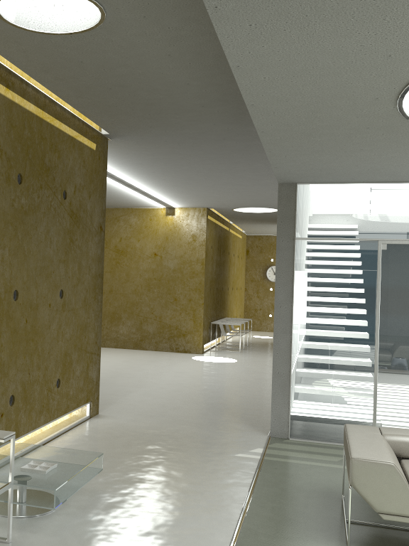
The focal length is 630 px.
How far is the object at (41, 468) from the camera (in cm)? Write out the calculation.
Edges: (21, 468), (57, 463)
Physical size ≈ 25.1 cm
Apparent size = √((57 - 21)² + (468 - 463)²) = 36 px
Depth = focal length × physical size / apparent size = 630 × 25.1 / 36 = 439.2 cm
